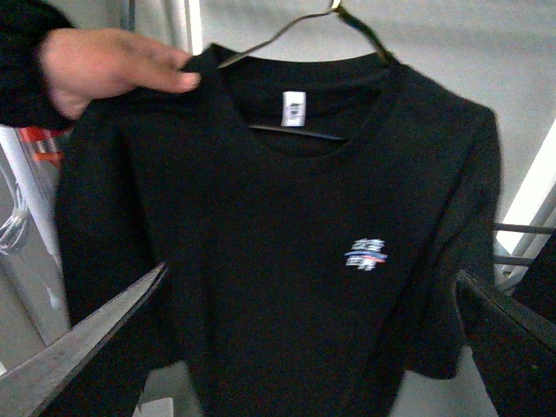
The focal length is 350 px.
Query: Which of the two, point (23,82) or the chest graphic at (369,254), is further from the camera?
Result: chest graphic at (369,254)
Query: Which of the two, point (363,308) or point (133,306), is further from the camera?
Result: point (363,308)
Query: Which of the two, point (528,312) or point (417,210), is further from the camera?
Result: point (417,210)
